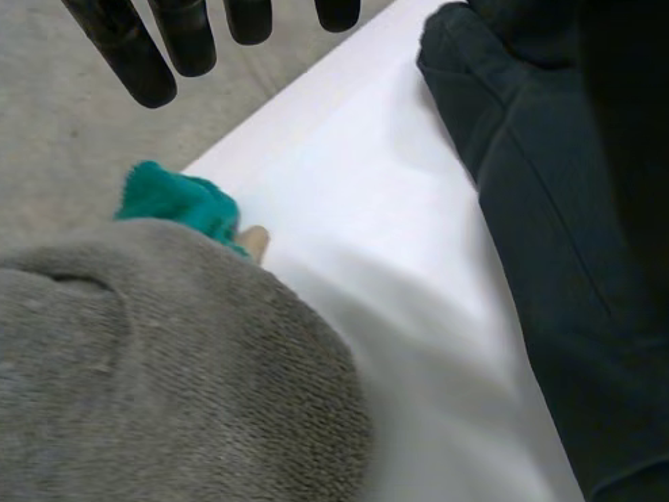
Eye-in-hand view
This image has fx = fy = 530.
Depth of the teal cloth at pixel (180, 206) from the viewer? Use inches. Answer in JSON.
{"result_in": 13.6}
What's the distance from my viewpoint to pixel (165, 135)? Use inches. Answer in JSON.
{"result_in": 23.5}
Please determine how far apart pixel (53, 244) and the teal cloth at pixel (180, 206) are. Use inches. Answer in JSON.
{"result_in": 3.2}
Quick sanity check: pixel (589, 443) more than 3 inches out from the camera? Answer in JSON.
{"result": true}
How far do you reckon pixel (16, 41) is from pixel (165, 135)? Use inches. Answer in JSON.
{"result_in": 6.4}
